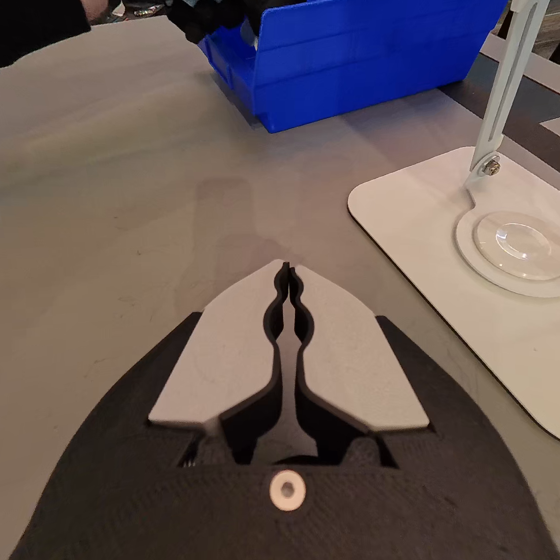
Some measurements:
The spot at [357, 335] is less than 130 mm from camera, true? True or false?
true
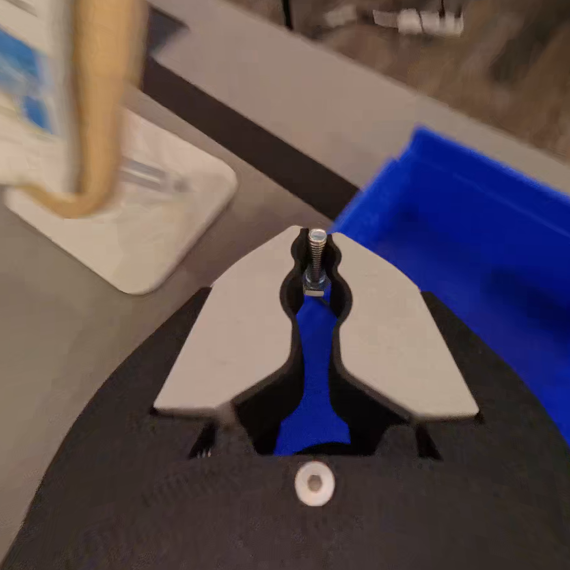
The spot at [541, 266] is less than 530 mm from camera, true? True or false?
true
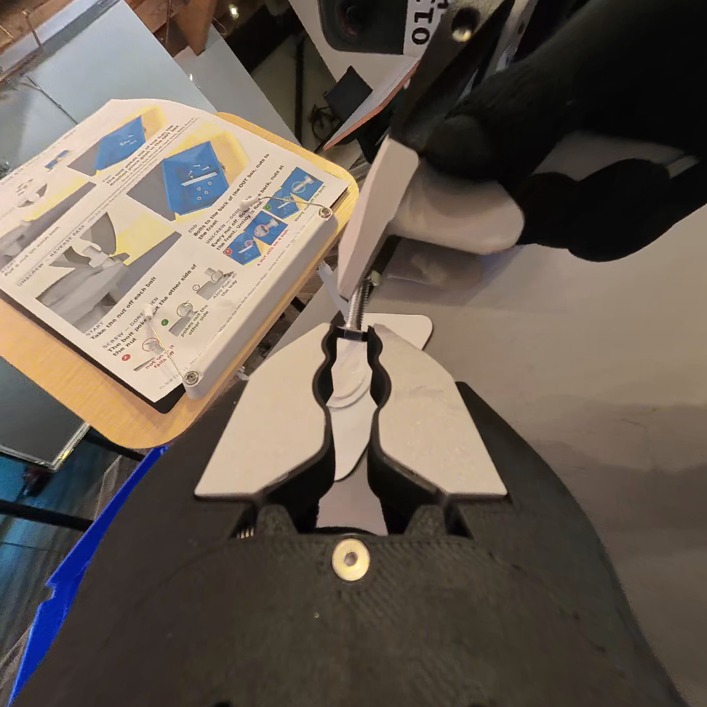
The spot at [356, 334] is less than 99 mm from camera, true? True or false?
false
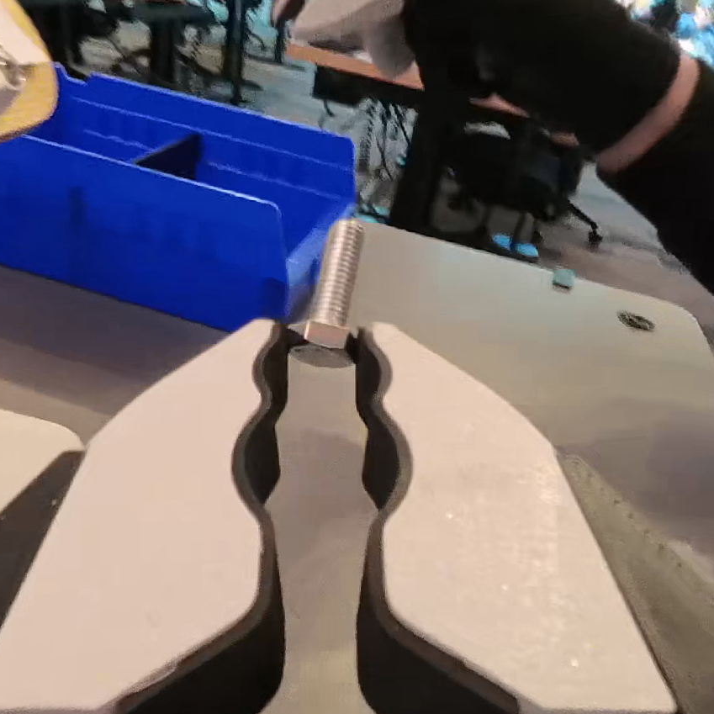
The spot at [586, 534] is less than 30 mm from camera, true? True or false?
false
